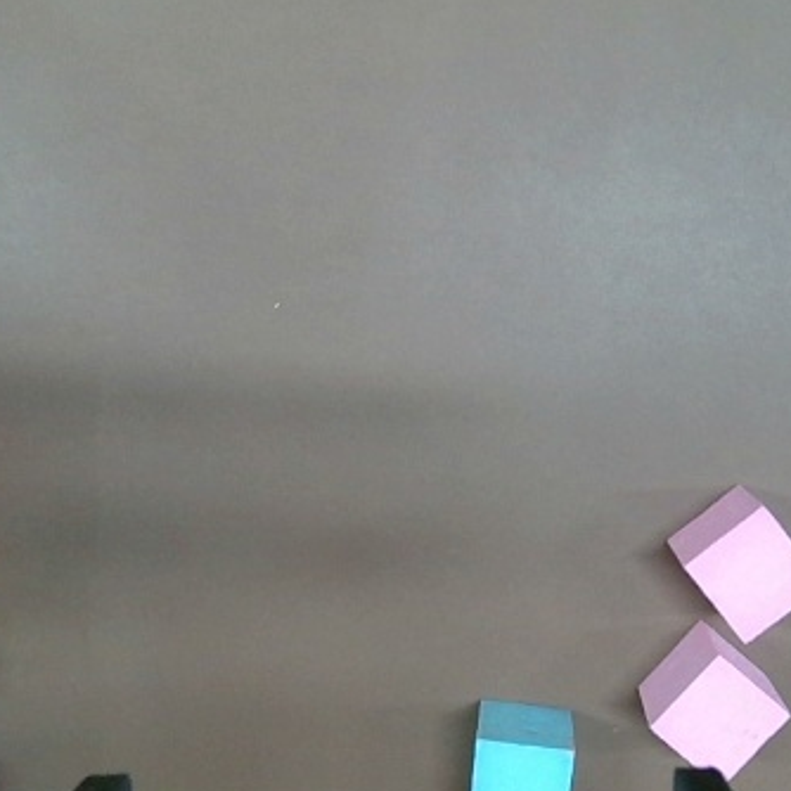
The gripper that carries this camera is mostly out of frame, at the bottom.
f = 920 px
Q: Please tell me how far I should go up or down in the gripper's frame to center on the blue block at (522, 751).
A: Shift 0.172 m down.
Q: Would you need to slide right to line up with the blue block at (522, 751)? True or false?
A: true
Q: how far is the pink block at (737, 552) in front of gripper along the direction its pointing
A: Close to 0.365 m.
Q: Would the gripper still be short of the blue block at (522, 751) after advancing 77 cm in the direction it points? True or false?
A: false
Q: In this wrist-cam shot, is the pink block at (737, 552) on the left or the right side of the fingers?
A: Should be right.
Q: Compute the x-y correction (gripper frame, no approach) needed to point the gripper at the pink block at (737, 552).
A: Move 0.172 m right and 0.043 m down.
